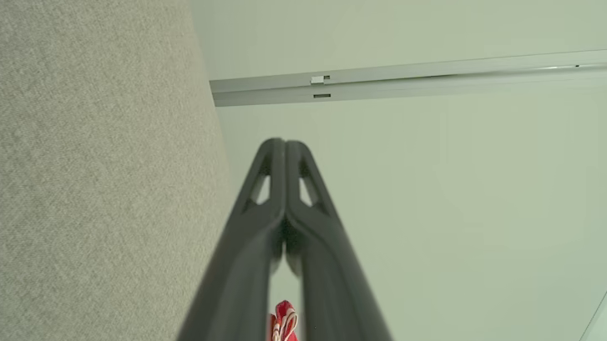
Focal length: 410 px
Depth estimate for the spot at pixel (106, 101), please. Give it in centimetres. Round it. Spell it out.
twenty-one centimetres
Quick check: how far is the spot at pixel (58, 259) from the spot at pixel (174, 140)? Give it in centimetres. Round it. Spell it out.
fifteen centimetres
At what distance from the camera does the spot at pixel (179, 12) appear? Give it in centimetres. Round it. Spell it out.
thirty-three centimetres
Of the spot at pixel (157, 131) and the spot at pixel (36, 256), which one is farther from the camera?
the spot at pixel (157, 131)
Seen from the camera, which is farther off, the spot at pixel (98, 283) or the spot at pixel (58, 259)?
the spot at pixel (98, 283)
